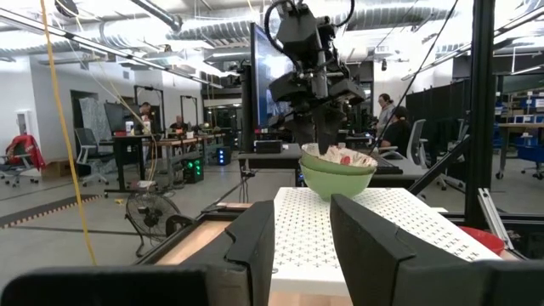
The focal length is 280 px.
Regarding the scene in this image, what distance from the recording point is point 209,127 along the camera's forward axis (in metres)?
6.18

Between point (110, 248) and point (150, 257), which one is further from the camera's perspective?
point (110, 248)

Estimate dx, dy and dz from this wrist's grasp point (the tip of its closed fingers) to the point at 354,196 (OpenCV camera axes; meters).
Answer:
(0.112, 0.043, 0.310)

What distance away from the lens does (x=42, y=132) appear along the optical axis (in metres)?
5.48

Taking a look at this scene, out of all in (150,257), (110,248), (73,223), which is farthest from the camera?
(73,223)

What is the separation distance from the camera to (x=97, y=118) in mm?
5444

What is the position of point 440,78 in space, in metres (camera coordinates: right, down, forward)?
(3.257, -1.510, 5.328)

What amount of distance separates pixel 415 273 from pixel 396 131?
12.684ft

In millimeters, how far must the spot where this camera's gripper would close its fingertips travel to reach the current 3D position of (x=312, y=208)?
298

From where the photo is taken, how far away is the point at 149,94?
18.025 feet

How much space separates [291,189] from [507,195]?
4.40 metres

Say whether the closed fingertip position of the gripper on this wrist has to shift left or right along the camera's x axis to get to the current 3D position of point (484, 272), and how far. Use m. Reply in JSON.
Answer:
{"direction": "right", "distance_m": 0.018}

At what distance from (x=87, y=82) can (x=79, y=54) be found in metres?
0.55

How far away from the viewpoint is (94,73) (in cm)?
563.3

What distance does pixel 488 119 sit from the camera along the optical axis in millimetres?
670

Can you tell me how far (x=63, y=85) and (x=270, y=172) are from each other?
20.106ft

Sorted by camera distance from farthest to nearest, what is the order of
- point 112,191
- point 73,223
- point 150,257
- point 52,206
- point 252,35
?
point 112,191 → point 52,206 → point 73,223 → point 252,35 → point 150,257

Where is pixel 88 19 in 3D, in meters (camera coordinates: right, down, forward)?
(-3.224, -2.368, 4.737)

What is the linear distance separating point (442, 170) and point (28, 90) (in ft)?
23.48

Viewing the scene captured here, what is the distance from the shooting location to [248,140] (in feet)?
4.03

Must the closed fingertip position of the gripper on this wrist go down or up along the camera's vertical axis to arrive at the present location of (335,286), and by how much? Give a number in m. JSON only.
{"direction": "down", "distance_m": 0.085}

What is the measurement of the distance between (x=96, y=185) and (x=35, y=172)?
1477 millimetres

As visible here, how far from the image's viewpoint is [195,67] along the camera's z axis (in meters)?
5.74

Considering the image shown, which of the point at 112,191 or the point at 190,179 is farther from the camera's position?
the point at 190,179

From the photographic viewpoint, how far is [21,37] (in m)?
4.70

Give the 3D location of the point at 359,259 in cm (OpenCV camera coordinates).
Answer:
(2.4, 2.9, 7.8)

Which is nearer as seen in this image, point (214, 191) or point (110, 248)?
point (110, 248)
